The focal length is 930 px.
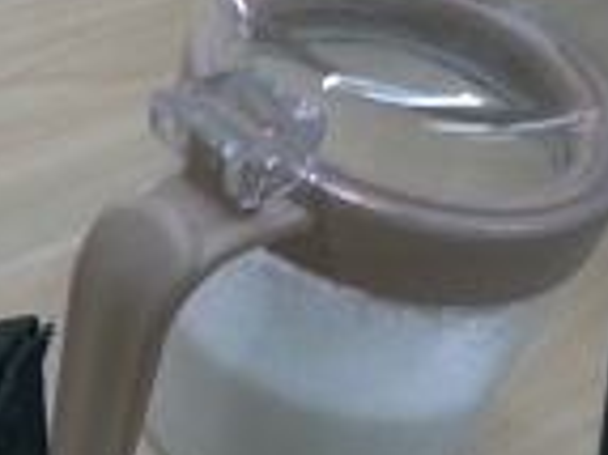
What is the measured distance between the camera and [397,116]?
14.0 centimetres

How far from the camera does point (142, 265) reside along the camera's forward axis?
4.98 inches

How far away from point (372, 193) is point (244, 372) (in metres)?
0.051

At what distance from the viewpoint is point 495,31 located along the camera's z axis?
0.179 m

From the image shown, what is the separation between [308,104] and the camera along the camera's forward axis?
13.3 cm

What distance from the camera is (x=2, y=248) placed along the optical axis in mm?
237

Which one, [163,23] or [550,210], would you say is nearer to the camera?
[550,210]

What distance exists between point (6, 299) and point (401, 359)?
111 millimetres

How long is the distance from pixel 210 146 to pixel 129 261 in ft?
0.063

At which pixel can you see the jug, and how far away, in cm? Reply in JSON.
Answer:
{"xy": [376, 201], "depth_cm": 13.3}

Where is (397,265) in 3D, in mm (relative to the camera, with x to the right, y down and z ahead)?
(14, 6, 139)

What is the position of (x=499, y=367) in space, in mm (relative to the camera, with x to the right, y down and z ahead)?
(38, 27, 179)

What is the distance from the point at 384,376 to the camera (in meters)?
0.164

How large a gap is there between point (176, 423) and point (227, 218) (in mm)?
74

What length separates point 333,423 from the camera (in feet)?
0.560

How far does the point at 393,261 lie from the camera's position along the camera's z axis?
0.454 ft

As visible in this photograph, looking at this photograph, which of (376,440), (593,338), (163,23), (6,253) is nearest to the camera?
(376,440)

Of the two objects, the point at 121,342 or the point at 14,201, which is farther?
the point at 14,201
